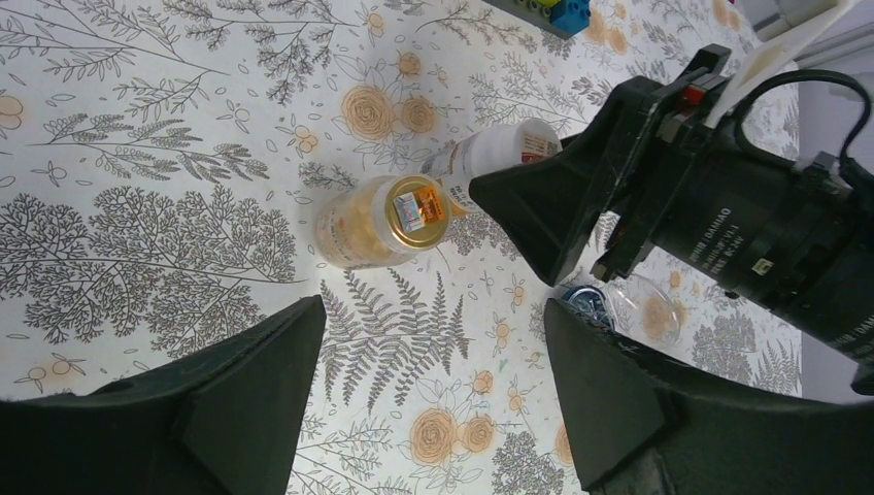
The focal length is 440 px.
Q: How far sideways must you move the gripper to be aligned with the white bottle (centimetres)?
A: Right: 4 centimeters.
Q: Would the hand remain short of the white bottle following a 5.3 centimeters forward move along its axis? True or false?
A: True.
